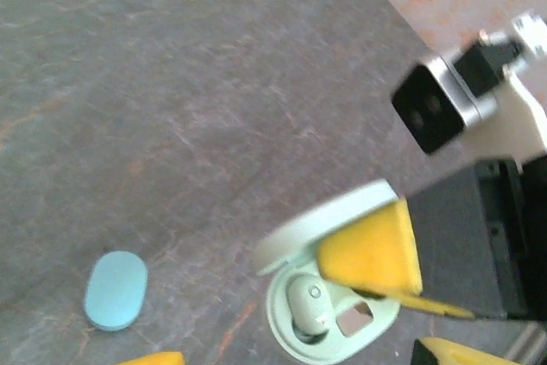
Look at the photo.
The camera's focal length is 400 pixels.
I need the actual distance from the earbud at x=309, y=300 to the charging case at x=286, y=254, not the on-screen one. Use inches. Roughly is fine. About 1 in, straight-line.
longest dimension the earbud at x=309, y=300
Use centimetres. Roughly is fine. It's 2 cm long.
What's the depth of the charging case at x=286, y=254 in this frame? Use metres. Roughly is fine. The camera is 0.13 m from the charging case at x=286, y=254.
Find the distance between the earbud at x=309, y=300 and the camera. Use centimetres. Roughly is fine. The camera is 14 cm from the earbud at x=309, y=300.
